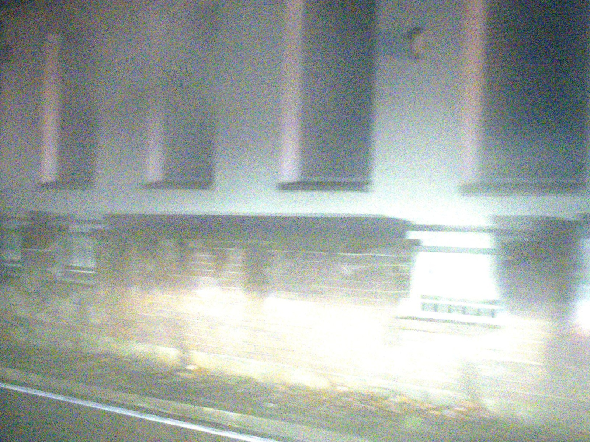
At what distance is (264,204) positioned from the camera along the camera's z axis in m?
12.2

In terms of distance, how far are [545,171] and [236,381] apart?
119 inches

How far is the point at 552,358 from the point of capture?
789 cm

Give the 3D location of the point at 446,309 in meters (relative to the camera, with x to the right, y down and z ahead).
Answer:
(1.24, 0.72, 10.30)

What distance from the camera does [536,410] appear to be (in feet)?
26.1

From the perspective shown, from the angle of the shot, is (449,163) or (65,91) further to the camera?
(65,91)

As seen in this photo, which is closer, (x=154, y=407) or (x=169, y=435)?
(x=169, y=435)

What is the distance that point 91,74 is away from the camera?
1544cm

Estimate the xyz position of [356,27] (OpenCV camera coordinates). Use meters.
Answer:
(0.57, -1.78, 11.67)

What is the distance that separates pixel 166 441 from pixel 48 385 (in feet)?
3.75

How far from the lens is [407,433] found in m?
8.22

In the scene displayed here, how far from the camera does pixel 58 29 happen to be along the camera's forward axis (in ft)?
50.6

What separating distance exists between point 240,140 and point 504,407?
16.9ft

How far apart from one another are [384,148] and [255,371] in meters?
2.28

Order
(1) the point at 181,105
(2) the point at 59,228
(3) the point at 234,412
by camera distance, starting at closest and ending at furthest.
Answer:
(3) the point at 234,412 < (1) the point at 181,105 < (2) the point at 59,228

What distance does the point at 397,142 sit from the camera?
35.4ft

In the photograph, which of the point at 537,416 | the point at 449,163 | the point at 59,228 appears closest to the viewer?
the point at 537,416

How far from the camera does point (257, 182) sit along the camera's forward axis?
1231 cm

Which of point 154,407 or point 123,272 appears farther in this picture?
point 123,272

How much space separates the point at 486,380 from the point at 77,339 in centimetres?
547

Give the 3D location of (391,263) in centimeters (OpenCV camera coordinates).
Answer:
(69, 31, 907)

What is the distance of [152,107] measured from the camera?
45.2 feet

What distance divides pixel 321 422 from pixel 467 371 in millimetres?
1056
